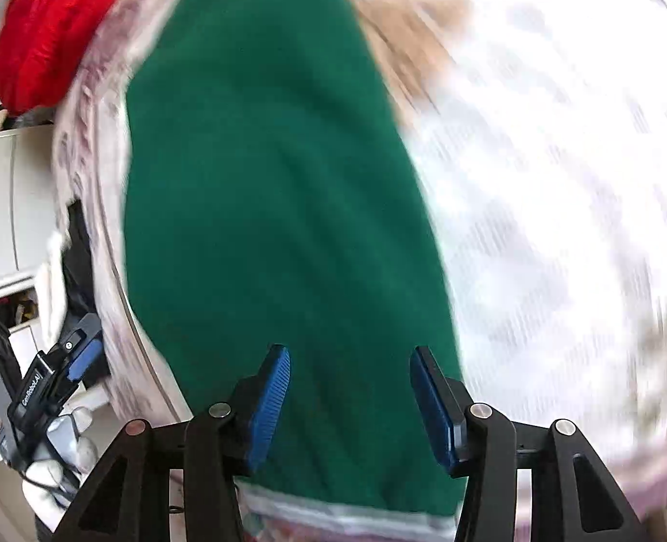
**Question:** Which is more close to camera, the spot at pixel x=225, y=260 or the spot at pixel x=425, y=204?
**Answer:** the spot at pixel x=425, y=204

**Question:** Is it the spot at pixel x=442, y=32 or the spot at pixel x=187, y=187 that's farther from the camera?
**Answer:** the spot at pixel x=187, y=187

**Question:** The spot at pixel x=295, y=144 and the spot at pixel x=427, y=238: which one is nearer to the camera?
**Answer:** the spot at pixel x=427, y=238

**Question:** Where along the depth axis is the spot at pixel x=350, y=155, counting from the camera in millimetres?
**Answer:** approx. 193 mm

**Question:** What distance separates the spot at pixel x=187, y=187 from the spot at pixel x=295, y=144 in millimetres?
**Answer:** approx. 137 mm

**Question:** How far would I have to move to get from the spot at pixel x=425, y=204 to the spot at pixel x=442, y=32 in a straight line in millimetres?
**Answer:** approx. 121 mm

